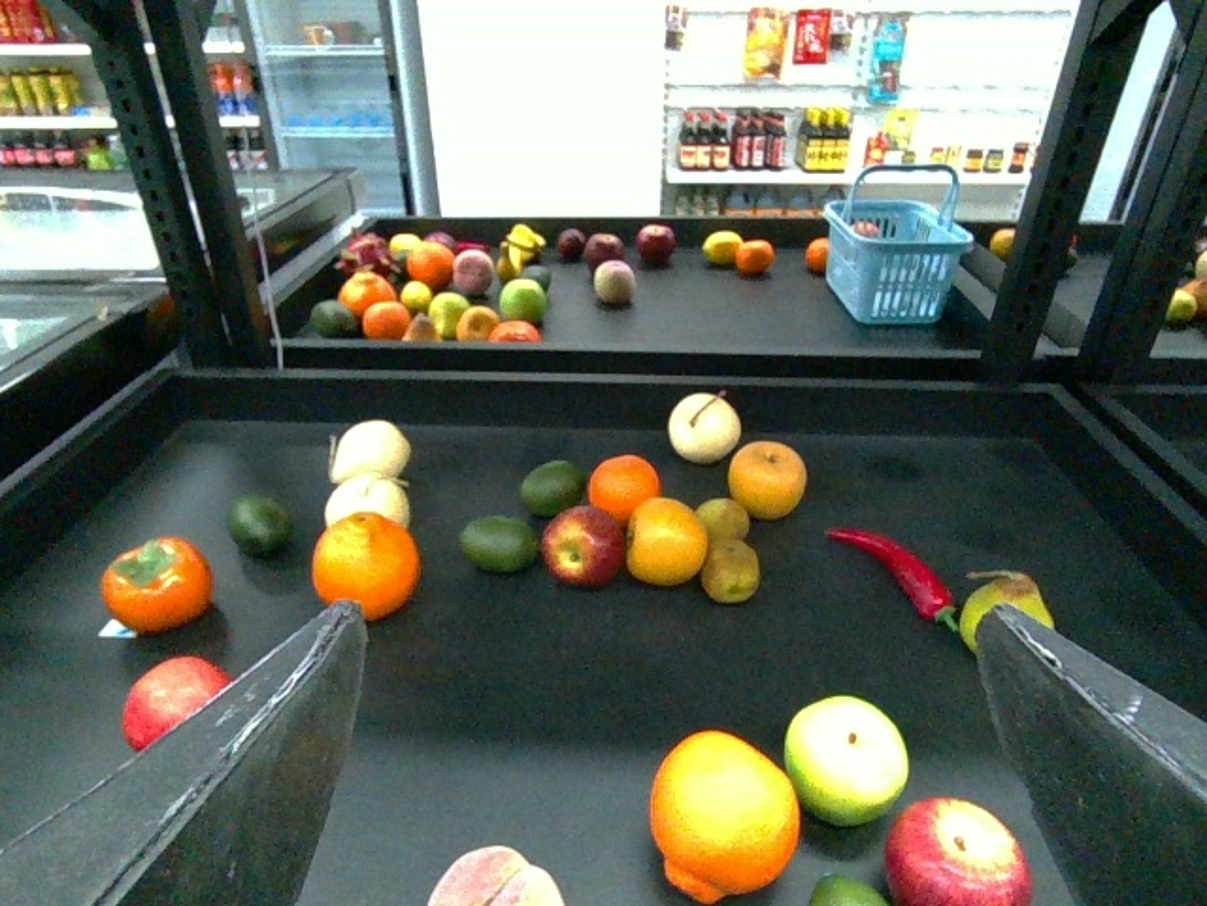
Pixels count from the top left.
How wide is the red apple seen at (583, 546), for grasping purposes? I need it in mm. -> 80 millimeters
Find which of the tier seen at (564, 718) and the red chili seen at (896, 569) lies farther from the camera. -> The red chili is deeper.
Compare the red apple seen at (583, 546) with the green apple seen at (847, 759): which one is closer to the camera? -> The green apple is nearer.
